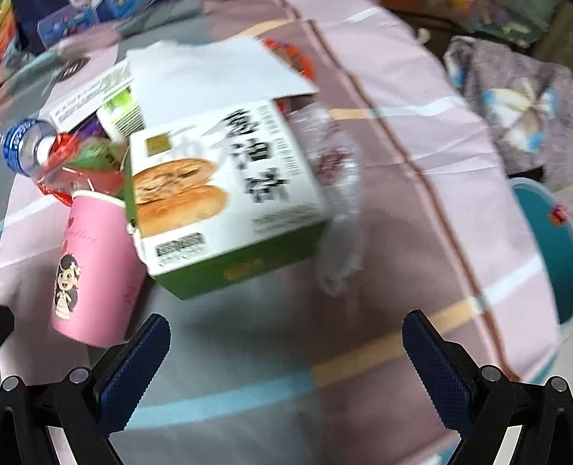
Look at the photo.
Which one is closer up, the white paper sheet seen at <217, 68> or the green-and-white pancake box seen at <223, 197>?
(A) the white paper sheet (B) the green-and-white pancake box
B

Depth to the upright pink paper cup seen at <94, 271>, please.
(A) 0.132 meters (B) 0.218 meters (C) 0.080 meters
A

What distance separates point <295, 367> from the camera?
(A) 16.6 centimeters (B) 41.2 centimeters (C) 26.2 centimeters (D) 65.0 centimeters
A

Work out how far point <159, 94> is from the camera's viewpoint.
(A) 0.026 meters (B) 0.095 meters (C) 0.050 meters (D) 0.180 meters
D

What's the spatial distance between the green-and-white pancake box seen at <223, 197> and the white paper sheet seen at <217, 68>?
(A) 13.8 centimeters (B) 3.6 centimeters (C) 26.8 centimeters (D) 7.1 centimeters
A

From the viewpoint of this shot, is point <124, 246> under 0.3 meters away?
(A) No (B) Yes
B

